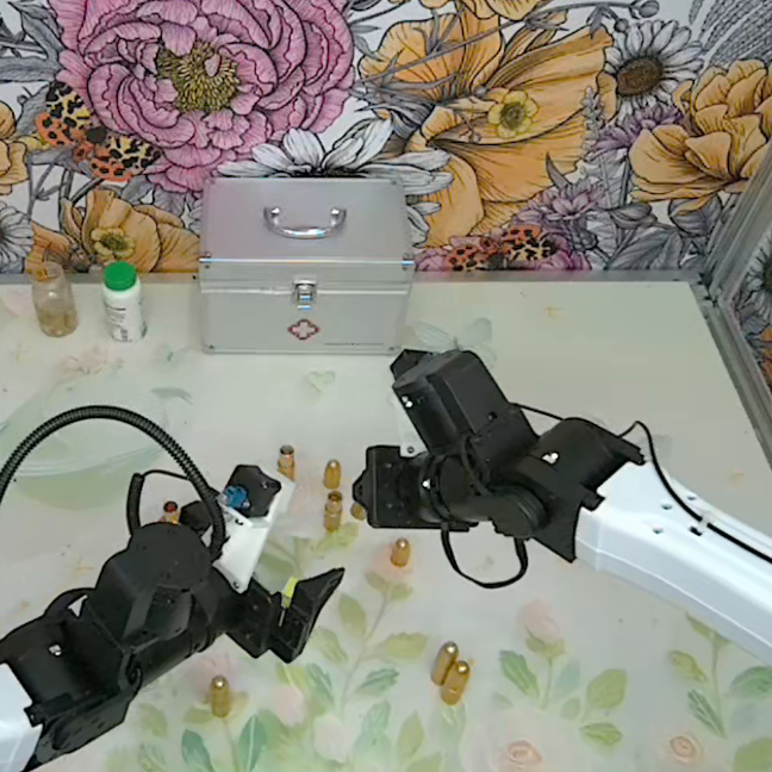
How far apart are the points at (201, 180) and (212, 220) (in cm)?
8.0
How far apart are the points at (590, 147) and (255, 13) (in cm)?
45.1
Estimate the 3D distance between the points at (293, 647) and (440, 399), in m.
0.229
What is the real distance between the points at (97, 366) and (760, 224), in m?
0.885
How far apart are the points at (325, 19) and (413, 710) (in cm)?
72.2
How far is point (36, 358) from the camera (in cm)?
116.4
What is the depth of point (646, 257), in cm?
127.6
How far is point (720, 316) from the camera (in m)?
1.254
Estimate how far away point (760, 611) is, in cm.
48.1
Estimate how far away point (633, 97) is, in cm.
107.0
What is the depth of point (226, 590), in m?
0.687
